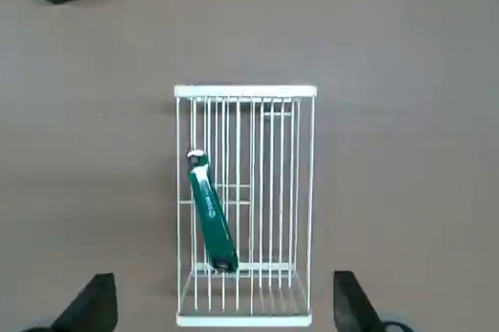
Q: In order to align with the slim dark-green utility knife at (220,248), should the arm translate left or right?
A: left
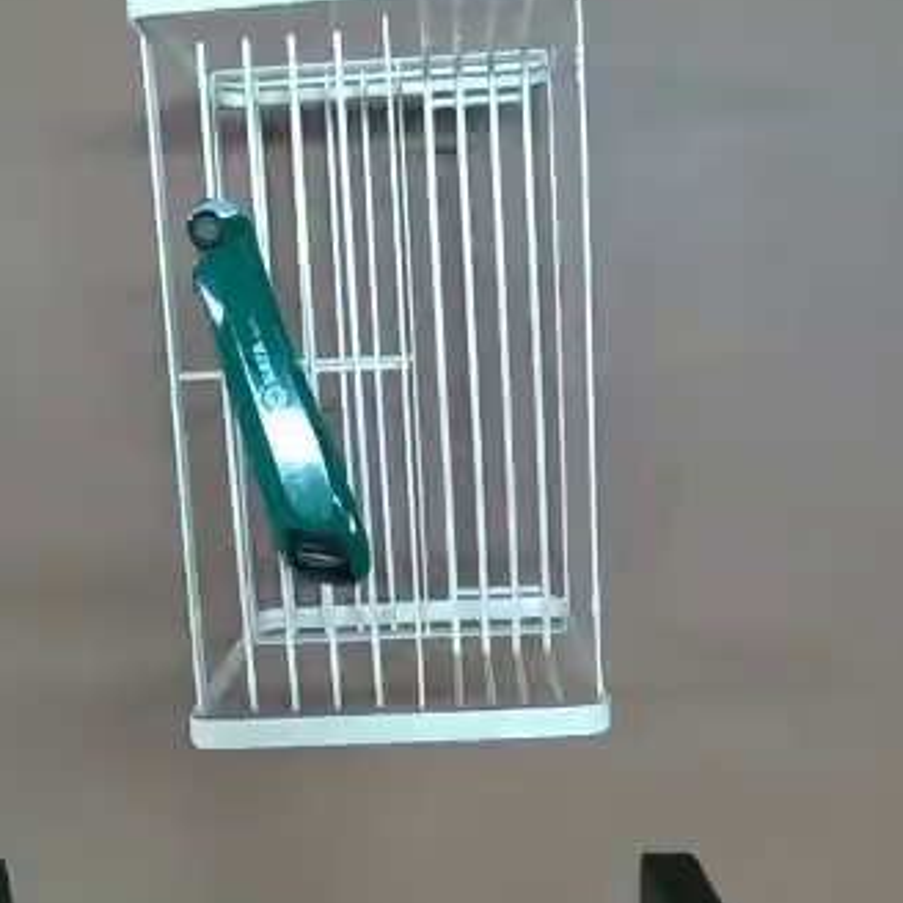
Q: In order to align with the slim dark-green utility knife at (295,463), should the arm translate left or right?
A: left
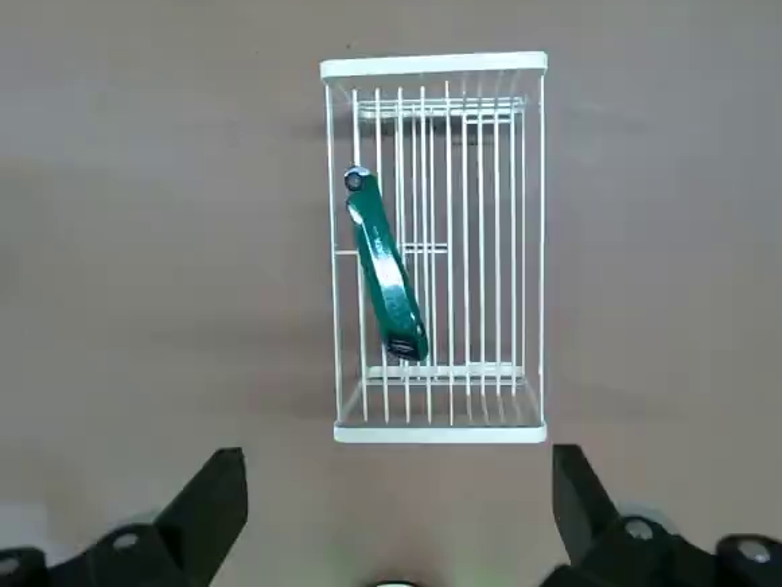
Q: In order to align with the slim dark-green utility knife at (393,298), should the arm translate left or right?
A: left
